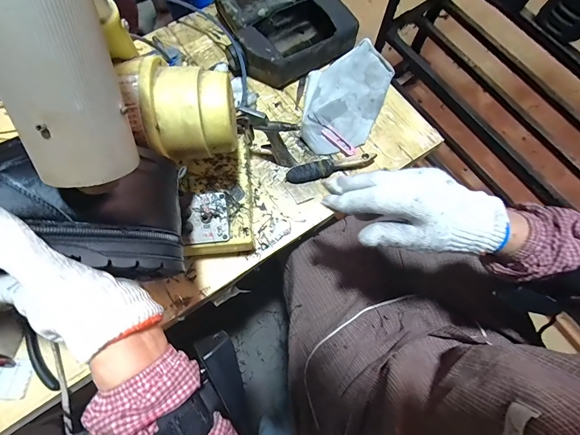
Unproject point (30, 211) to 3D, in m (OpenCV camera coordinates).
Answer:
(-0.191, -0.005, 0.227)

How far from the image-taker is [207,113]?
324mm

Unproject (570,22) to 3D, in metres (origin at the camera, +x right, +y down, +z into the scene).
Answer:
(0.464, -0.323, 0.511)

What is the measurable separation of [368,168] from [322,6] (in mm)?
306

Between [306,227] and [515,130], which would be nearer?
[306,227]

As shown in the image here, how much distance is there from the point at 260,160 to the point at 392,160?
22.4 cm

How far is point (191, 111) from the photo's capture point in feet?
1.049

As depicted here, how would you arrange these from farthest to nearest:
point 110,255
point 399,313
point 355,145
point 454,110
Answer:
point 454,110 > point 355,145 > point 399,313 > point 110,255

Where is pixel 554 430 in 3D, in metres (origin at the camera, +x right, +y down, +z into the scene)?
(0.153, 0.124, 0.179)

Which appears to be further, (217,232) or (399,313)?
(399,313)

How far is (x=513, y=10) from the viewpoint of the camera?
0.539 meters

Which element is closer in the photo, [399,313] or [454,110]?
[399,313]

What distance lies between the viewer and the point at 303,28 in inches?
23.84

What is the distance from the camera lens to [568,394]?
20.2 centimetres

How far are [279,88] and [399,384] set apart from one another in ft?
1.619

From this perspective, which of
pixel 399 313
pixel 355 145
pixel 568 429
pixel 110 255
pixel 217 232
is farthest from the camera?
pixel 355 145

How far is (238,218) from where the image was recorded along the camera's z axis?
0.431m

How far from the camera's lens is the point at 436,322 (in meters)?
0.469

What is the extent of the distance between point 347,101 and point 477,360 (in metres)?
0.428

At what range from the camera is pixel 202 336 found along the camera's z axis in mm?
884

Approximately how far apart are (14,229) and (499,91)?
0.953 m

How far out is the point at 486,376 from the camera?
10.01 inches

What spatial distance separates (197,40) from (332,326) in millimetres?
574
